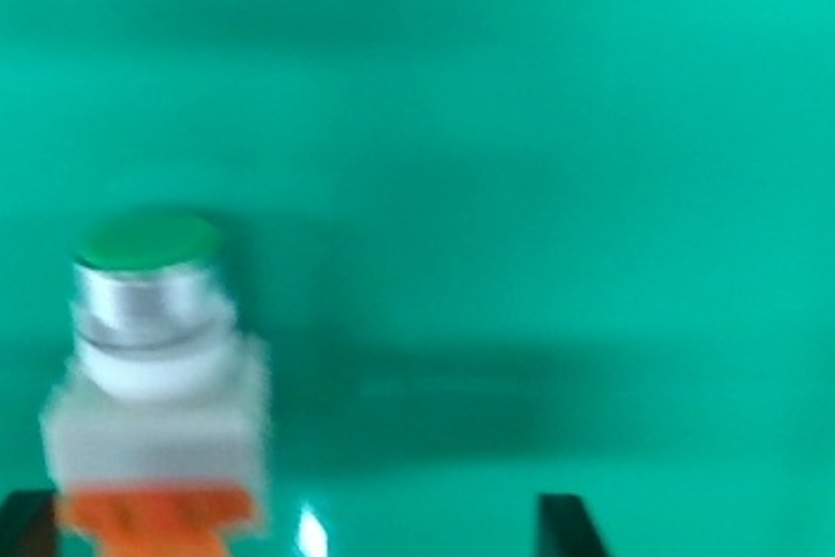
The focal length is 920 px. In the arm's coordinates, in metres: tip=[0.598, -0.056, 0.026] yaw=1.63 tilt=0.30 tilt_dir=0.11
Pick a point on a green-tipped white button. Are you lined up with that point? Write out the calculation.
Green-tipped white button: at (160, 368)
Spot straight below the gripper: (304, 414)
Offset right in the image ≈ -0.022 m
Offset up in the image ≈ 0.030 m
Image right, in the arm's axes = (cos(yaw), sin(yaw)) = (cos(1.63), sin(1.63)) = (-0.059, 0.998)
Image up, in the arm's axes = (-sin(yaw), cos(yaw)) = (-0.998, -0.059)
Move = offset right × image right + offset up × image up = -0.022 × (-0.059, 0.998) + 0.030 × (-0.998, -0.059) = (-0.029, -0.024) m
Goal = tip + move = (0.598, -0.056) + (-0.029, -0.024) = (0.569, -0.080) m
Distance to move = √((-0.029)² + (-0.024)²) = 0.038 m
Lined up (within 0.02 m)? 0.038 ≥ 0.02, so no
